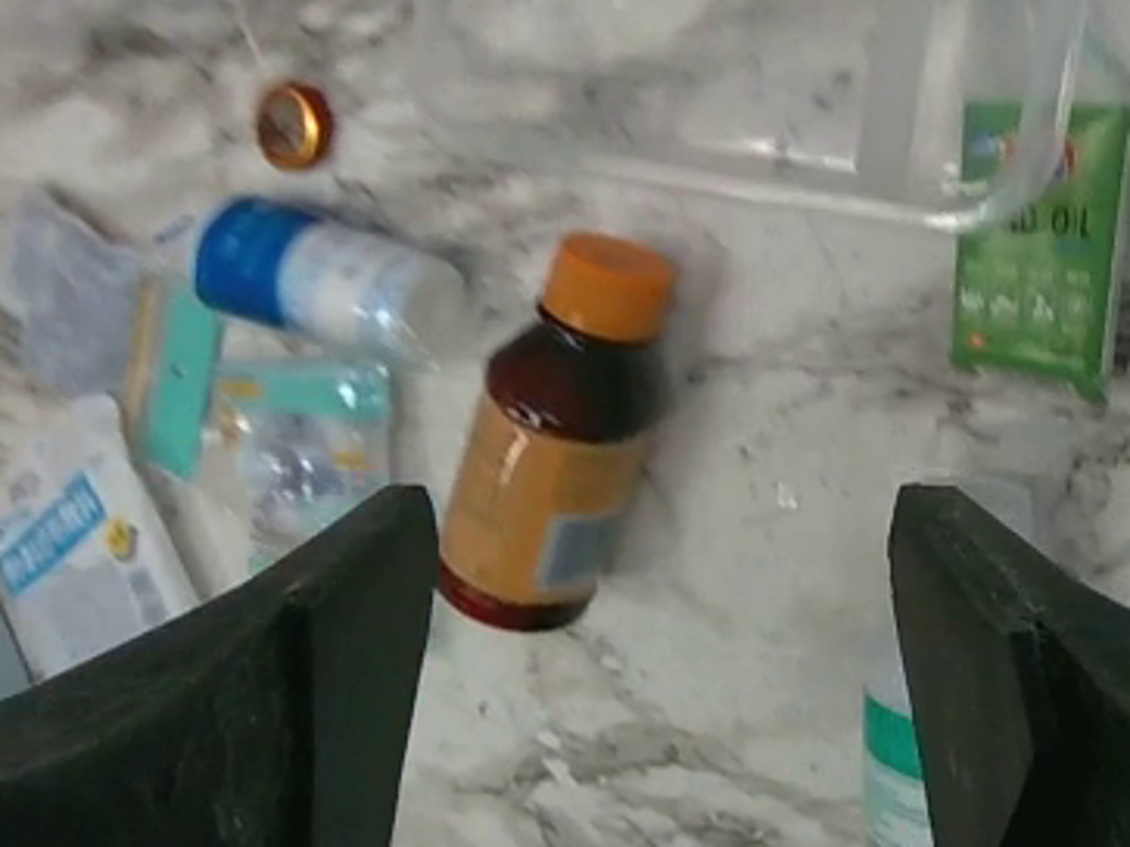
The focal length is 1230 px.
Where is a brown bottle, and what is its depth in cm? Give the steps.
Pixel: (571, 406)
Opposite edges: (492, 625), (626, 239)
Apparent size = √((626 − 492)² + (625 − 239)²) = 409 px
Physical size ≈ 10.3 cm
Distance from the camera = focal length × physical size / apparent size = 1230 × 10.3 / 409 = 31.0 cm
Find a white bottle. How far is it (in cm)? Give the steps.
Pixel: (272, 266)
Opposite edges: (298, 332), (332, 222)
Apparent size = √((332 − 298)² + (332 − 222)²) = 115 px
Physical size ≈ 3.2 cm
Distance from the camera = focal length × physical size / apparent size = 1230 × 3.2 / 115 = 34.2 cm
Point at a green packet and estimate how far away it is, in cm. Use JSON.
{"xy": [1035, 275], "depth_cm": 25.4}
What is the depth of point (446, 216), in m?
0.346
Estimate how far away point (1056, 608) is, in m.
0.099
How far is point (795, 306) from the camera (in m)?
0.303
